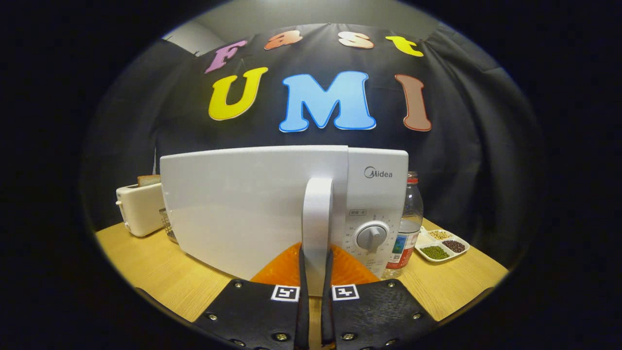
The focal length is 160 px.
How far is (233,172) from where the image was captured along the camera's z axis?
0.151 meters

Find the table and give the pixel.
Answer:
(161, 271)

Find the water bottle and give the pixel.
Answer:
(407,226)

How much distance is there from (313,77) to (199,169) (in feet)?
1.908

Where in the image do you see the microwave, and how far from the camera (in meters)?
(284, 204), 0.148 meters

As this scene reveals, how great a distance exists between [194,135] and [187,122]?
125mm

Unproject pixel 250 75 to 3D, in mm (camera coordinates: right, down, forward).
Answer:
(-298, -562, 528)

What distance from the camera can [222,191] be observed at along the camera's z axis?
0.157 metres

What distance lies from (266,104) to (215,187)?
52.4 centimetres

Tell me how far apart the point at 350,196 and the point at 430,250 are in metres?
0.308

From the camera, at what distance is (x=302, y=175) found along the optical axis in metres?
0.144

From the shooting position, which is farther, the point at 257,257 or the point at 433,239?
the point at 433,239

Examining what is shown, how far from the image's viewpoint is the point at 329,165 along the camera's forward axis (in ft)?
0.465

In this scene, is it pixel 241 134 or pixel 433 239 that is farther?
pixel 241 134

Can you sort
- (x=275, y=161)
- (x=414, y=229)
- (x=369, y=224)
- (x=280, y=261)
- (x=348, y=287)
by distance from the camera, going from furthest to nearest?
1. (x=414, y=229)
2. (x=369, y=224)
3. (x=275, y=161)
4. (x=280, y=261)
5. (x=348, y=287)

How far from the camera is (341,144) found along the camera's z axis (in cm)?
52.0

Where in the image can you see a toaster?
[140,209]

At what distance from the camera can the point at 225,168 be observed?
0.500ft

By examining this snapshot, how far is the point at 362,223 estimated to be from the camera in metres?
0.172

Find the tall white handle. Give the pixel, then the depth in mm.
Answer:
(317,228), 115 mm

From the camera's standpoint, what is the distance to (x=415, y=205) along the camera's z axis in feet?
0.657

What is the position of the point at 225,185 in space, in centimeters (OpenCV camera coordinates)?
(-9.9, 0.5, 15.5)
